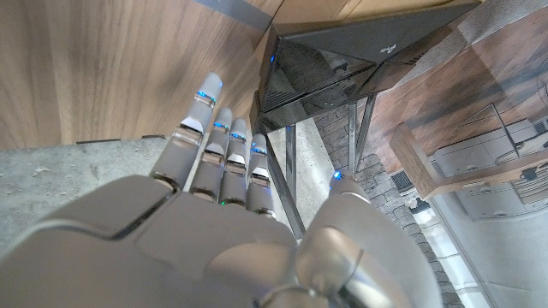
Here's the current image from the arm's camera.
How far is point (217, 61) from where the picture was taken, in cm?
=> roughly 22.6 centimeters
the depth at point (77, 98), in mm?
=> roughly 188 millimeters
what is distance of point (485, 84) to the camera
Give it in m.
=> roughly 0.346 meters
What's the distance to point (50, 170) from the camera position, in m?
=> roughly 0.228 meters
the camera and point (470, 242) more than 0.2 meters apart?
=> yes
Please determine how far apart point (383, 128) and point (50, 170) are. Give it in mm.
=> roughly 598 millimeters
